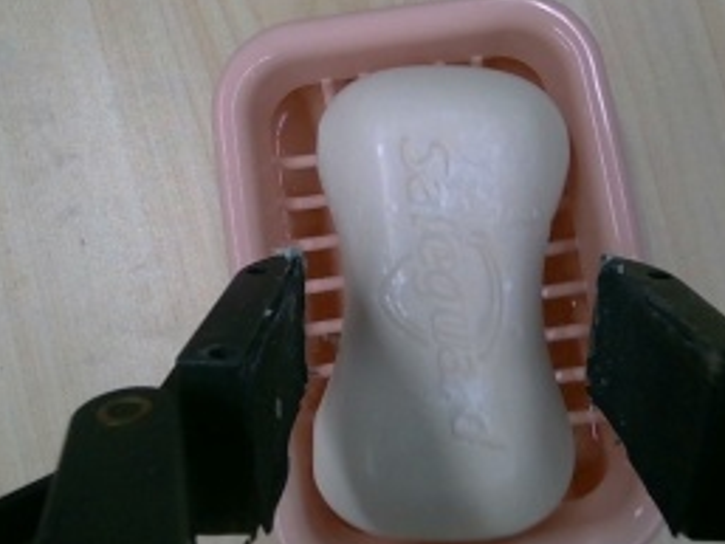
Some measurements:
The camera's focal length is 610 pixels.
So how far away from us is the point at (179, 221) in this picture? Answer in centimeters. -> 16.0 centimeters
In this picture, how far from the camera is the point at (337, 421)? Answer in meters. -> 0.100 meters
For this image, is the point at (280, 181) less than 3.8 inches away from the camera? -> no
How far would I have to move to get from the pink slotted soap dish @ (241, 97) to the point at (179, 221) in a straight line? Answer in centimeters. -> 4.6 centimeters
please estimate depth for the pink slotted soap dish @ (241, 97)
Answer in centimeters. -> 12.7 centimeters
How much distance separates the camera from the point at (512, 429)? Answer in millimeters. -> 107 millimeters
